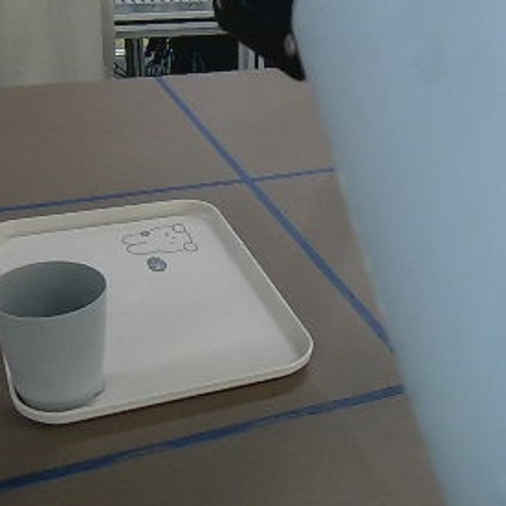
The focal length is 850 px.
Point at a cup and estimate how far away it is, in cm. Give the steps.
Location: (61, 360)
Endpoints: (45, 263), (45, 409)
Size in pixels = 409 − 263 = 146 px
Actual size ≈ 10.1 cm
Distance from the camera = focal length × actual size ÷ size in pixels = 850 × 10.1 ÷ 146 = 58.8 cm
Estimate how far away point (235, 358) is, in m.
0.655
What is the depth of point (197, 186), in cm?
93.0
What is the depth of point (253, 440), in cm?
57.6
